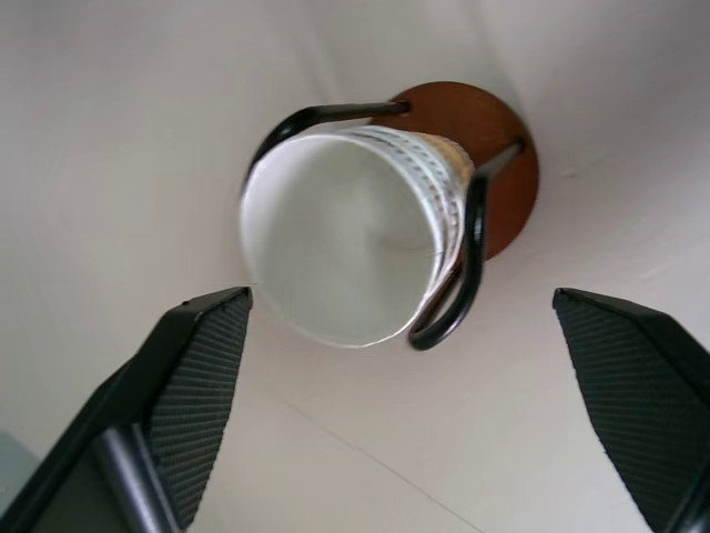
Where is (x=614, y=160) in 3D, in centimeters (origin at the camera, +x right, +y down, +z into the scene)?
(12.8, -5.4, 21.5)

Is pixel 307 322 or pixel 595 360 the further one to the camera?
pixel 307 322

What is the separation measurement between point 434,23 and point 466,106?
0.046m

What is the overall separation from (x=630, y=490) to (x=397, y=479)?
1.035 ft

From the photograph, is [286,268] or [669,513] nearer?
[669,513]

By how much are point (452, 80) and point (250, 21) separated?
0.131 meters

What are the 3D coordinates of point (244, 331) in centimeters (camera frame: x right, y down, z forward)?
(-2.5, 1.4, 10.0)

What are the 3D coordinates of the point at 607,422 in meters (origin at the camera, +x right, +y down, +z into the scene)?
(0.050, 0.030, 0.085)

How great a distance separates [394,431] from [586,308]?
28.0 cm

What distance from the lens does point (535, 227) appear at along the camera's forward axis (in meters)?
0.241

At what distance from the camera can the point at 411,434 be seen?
0.339m

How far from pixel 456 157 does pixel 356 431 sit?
25.3cm

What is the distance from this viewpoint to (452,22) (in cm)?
22.4

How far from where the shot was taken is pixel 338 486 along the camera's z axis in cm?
39.7

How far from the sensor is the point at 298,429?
389 millimetres

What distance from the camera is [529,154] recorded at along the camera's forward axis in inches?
8.92

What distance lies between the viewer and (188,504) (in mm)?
69

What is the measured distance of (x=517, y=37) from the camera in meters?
0.214

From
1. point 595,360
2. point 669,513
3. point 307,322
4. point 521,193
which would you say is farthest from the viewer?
point 521,193

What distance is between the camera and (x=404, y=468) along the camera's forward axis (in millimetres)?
355

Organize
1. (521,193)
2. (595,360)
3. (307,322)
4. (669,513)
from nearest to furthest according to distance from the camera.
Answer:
(669,513)
(595,360)
(307,322)
(521,193)

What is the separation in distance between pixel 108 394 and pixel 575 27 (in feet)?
0.780

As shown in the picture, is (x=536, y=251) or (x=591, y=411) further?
(x=536, y=251)
